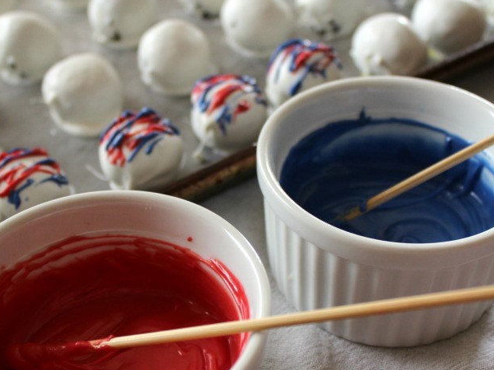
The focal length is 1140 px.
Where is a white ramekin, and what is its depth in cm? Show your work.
Position in the image: (386, 263)
Edges: (324, 328), (465, 91)
Size in the image = √((465 - 324)² + (328 - 91)²) = 276 px
Actual size ≈ 7.9 cm
Depth = focal length × actual size / size in the image = 1140 × 7.9 / 276 = 32.6 cm
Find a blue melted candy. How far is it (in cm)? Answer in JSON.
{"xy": [385, 164], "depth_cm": 36.2}
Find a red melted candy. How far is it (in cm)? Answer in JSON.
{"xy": [100, 312], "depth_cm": 32.5}
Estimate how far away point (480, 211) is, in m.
0.341
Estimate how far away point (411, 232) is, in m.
0.343
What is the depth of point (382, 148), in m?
0.361
